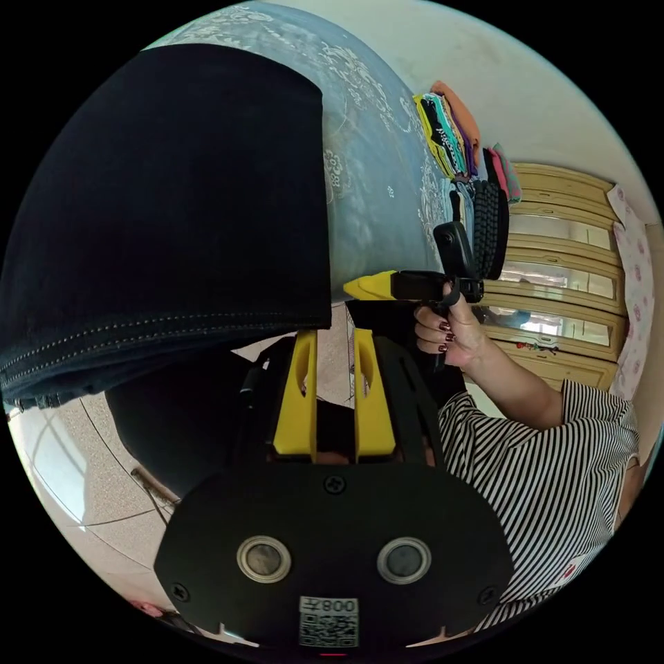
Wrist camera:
Tell me the distance from the camera to the spot at (x=384, y=234). Report lengths in centimeters.
34.9
is the spot at (x=447, y=185) nearer to camera compared to the spot at (x=386, y=211)
No
Which has more distance from the camera: the spot at (x=362, y=176) or the spot at (x=444, y=183)?
spot at (x=444, y=183)
Guess how far the spot at (x=488, y=268) is from the lens. Report lengths in centimeters.
78.4
